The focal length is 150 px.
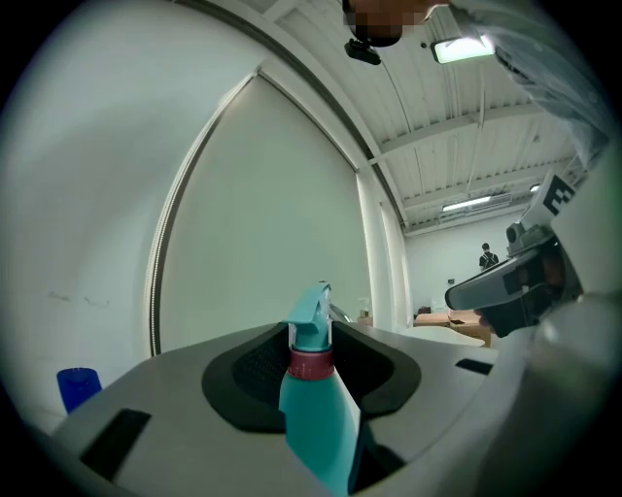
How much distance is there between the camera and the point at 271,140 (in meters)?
0.655

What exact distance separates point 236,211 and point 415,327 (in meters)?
2.269

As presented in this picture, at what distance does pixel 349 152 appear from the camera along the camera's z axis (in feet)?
4.895

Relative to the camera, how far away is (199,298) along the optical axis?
31.9 cm

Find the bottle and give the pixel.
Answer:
[316,409]

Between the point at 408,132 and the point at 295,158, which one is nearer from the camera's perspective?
the point at 295,158

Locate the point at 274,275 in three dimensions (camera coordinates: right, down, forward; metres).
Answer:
(-0.135, 0.095, 0.524)

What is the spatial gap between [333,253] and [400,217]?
331.8cm

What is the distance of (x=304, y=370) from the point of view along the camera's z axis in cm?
7.7

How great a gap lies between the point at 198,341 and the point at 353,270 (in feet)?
3.233

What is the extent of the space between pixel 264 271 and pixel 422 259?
14.719 feet

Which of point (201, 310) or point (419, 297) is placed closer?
point (201, 310)

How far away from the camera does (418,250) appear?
3.655m

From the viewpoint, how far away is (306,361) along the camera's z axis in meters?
0.079

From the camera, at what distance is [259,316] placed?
1.436 ft

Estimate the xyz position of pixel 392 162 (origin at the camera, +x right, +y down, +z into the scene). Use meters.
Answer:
(1.257, -1.359, 1.925)

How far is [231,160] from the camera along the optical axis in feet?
1.524

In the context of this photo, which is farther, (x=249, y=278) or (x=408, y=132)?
(x=408, y=132)
